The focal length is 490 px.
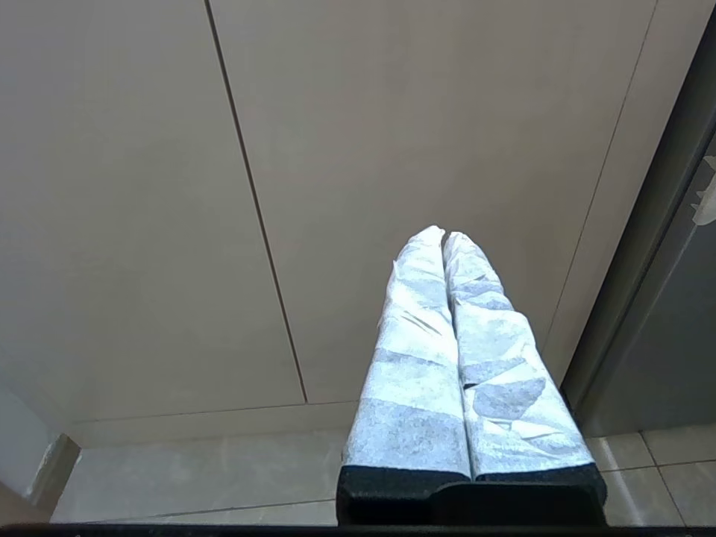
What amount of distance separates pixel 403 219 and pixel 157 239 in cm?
33.6

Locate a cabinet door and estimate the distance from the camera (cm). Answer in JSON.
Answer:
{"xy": [406, 112], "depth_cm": 56.0}

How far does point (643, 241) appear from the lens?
696 mm

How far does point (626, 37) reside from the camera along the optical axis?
0.516 metres

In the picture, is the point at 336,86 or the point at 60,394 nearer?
the point at 336,86

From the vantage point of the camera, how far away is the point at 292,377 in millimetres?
943

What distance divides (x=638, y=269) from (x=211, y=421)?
875 mm

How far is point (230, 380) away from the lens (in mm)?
939

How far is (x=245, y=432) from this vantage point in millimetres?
1085

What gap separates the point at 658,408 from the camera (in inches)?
37.41

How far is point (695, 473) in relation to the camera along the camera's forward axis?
0.943 meters

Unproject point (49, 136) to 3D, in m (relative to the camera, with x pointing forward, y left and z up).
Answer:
(0.573, 0.344, 0.148)

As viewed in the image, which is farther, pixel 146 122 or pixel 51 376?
pixel 51 376

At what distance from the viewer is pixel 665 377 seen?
2.815ft

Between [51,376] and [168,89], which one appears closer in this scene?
[168,89]

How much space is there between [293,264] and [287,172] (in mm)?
160

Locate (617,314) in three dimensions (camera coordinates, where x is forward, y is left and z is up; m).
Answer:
(0.794, -0.444, -0.078)

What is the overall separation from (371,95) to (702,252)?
1.636 ft
